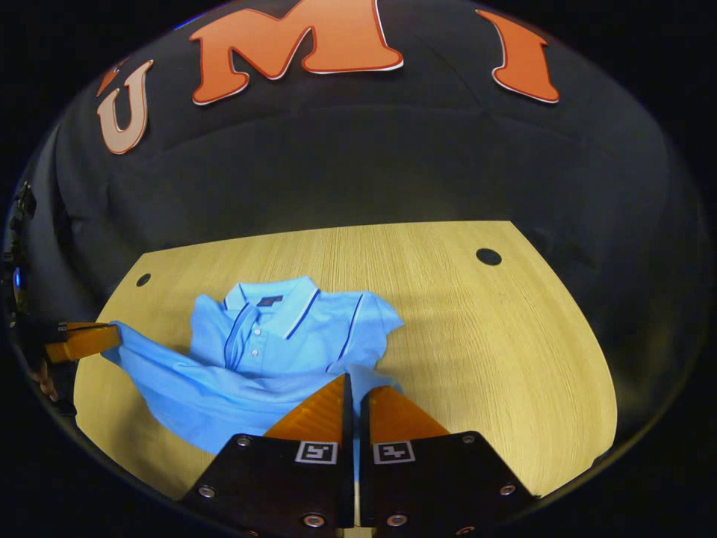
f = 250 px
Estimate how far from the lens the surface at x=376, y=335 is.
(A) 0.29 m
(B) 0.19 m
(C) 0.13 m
(A)

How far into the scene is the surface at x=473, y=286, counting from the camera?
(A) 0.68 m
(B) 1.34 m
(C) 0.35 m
(C)

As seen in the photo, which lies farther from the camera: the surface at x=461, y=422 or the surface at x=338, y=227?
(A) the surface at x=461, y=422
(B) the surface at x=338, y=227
(B)

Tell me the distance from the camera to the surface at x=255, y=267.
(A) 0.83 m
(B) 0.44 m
(B)

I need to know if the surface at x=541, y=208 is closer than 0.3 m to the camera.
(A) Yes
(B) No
(B)

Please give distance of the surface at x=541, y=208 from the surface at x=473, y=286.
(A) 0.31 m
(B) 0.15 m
(A)

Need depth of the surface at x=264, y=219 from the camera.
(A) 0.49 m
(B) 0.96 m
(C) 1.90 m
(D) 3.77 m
(A)

